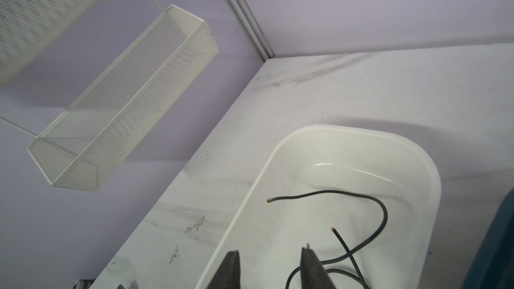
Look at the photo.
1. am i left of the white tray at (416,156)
Yes.
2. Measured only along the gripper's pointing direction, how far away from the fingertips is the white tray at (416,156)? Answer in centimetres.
7.4 cm in the pointing direction.
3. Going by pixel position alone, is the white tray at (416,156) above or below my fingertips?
The white tray at (416,156) appears above the fingertips in the image.
